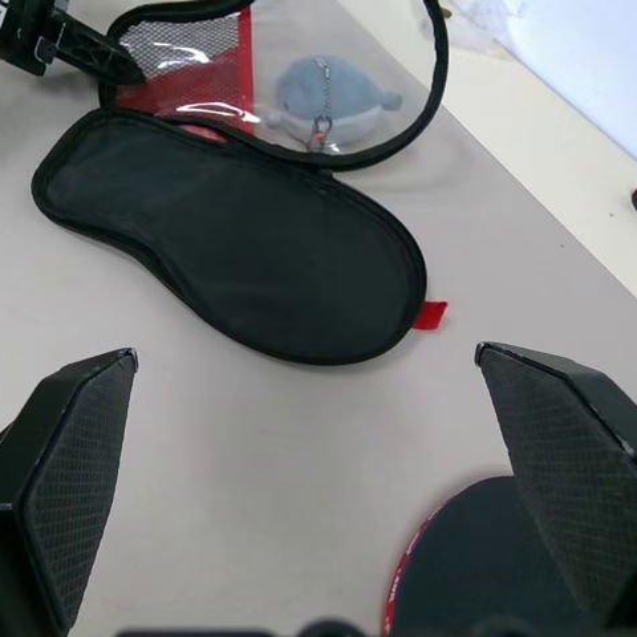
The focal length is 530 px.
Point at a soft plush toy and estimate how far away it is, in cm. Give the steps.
Location: (329, 105)
Edges: (283, 77), (372, 132)
Size in the image = √((372 - 283)² + (132 - 77)²) = 105 px
True size ≈ 8.3 cm
Depth = focal length · true size / size in the image = 530 · 8.3 / 105 = 41.9 cm
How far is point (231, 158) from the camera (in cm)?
37.1
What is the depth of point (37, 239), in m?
0.309
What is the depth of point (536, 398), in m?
0.084
